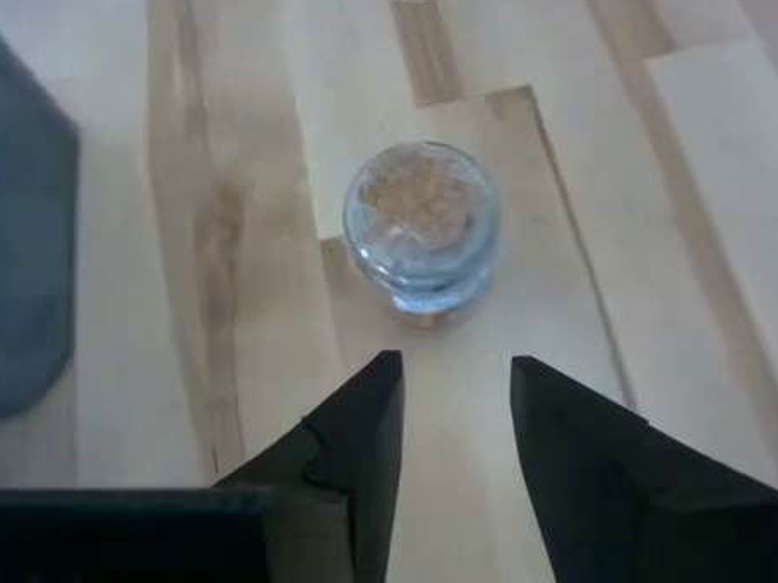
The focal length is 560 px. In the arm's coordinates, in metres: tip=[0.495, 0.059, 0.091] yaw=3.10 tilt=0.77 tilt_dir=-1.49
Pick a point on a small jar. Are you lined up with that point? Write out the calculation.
Small jar: at (420, 228)
Spot straight below the gripper: (467, 429)
Offset right in the image ≈ -0.009 m
Offset up in the image ≈ 0.037 m
Image right, in the arm's axes = (cos(yaw), sin(yaw)) = (cos(3.10), sin(3.10)) = (-0.999, 0.042)
Image up, in the arm's axes = (-sin(yaw), cos(yaw)) = (-0.042, -0.999)
Move = offset right × image right + offset up × image up = -0.009 × (-0.999, 0.042) + 0.037 × (-0.042, -0.999) = (0.007, -0.037) m
Goal = tip + move = (0.495, 0.059) + (0.007, -0.037) = (0.502, 0.022) m
Length of the move = √(0.007² + (-0.037)²) = 0.038 m
Lined up (within 0.02 m)? 0.038 ≥ 0.02, so no
